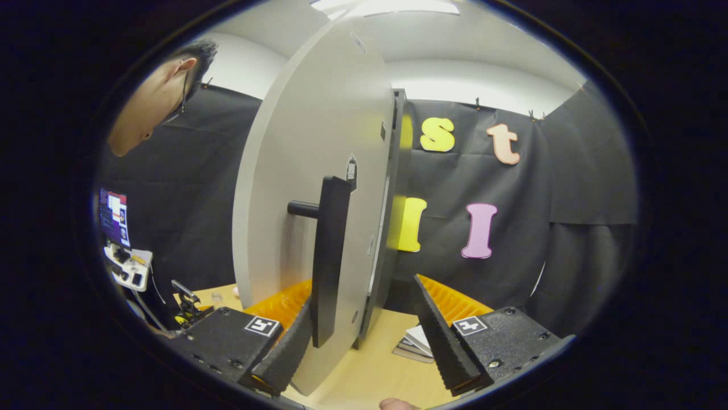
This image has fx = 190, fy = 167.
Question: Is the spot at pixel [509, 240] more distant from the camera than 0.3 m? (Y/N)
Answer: Y

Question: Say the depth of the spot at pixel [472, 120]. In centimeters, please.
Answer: 70.2

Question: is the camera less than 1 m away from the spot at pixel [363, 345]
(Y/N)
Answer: Y

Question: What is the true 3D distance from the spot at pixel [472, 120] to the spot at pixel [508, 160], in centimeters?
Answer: 28.8

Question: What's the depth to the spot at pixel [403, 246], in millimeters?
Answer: 815

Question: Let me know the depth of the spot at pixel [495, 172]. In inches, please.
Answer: 26.4

